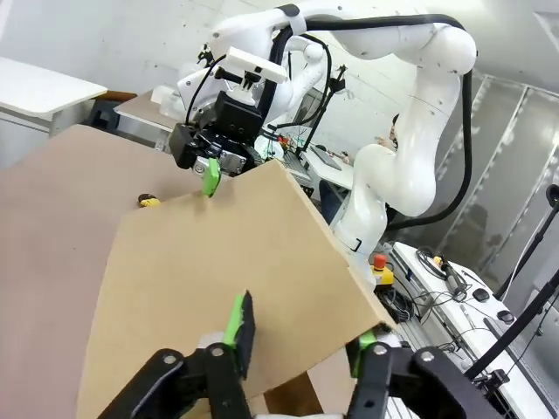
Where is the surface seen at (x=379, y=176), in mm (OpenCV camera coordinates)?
(227, -86, 696)

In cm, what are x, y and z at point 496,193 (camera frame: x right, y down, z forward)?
(200.8, -19.5, 245.7)

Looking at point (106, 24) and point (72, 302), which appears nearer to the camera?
point (72, 302)

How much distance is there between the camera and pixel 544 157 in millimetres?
2043

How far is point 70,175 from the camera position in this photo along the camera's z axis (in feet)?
1.571

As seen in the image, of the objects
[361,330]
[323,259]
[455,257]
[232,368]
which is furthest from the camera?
[455,257]

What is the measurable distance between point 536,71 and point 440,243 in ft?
6.614

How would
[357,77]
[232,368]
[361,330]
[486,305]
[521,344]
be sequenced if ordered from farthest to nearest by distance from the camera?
[357,77], [486,305], [521,344], [361,330], [232,368]

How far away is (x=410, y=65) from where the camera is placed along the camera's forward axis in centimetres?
313.8

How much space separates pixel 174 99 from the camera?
69.48 inches

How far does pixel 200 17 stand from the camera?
2447mm

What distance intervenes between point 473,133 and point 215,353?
3.531 meters

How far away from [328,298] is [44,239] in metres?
0.377

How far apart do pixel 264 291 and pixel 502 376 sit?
798 mm

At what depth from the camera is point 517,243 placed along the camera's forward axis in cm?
214.3

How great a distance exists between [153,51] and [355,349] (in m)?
3.062

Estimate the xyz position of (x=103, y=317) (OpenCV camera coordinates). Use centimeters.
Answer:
(-13.0, 7.6, 20.0)

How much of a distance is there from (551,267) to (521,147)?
3.748ft

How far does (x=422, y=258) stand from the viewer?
3.605 feet

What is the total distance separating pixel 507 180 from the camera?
236.9cm

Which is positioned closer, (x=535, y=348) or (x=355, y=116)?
(x=535, y=348)

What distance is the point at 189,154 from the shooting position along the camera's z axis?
307 mm

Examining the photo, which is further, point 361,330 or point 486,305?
point 486,305
